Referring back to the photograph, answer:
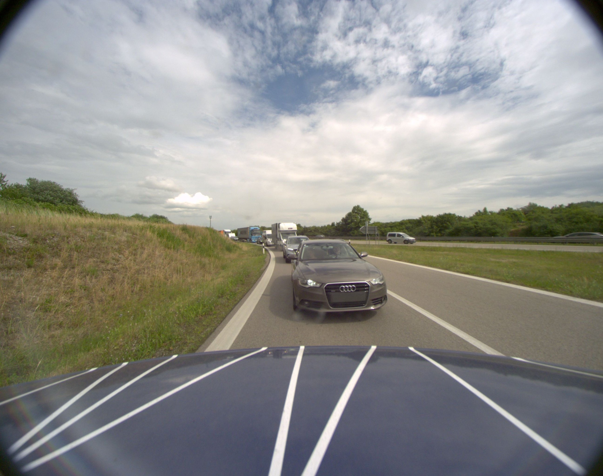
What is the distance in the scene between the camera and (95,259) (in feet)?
24.0

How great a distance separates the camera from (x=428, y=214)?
5951 cm

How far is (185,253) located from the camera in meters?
12.8

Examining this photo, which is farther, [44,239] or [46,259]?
[44,239]

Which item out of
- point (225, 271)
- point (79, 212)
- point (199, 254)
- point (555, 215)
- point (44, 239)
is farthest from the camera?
point (555, 215)

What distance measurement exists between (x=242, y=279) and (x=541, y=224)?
54.5m

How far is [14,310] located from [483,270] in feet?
50.6

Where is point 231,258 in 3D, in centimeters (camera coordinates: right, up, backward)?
(-572, -143, -1696)

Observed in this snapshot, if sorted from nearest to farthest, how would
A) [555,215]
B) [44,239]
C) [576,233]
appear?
[44,239] < [576,233] < [555,215]

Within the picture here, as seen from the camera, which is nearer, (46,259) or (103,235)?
(46,259)

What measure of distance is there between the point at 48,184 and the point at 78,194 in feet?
16.2

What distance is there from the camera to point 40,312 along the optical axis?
4544mm

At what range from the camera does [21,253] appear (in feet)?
18.3

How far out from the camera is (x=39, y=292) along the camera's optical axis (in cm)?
501

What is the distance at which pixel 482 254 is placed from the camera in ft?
61.2

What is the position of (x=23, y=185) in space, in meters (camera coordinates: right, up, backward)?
(-51.70, 10.22, -39.27)

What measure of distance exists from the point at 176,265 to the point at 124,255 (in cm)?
209

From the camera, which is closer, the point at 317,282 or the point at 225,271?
the point at 317,282

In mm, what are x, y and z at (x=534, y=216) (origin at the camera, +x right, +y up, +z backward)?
(44876, 4651, -41000)

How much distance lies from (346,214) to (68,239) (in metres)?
75.7

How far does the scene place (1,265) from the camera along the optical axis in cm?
499

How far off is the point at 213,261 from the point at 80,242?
627 centimetres

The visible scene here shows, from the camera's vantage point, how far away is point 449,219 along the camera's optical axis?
173 feet
